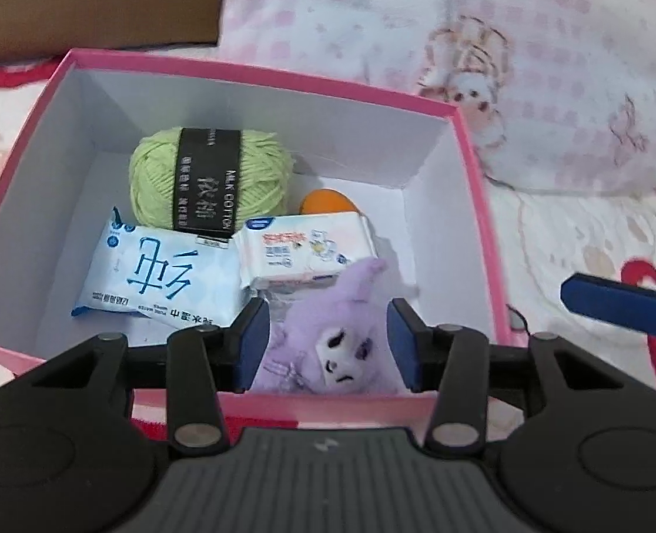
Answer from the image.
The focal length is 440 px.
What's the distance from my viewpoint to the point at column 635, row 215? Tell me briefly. 44.1 centimetres from the camera.
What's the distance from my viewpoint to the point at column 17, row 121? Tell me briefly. 31.8 centimetres from the camera.
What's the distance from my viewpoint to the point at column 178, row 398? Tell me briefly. 7.4 centimetres from the camera.
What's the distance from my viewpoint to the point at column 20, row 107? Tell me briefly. 32.4 centimetres from the camera.
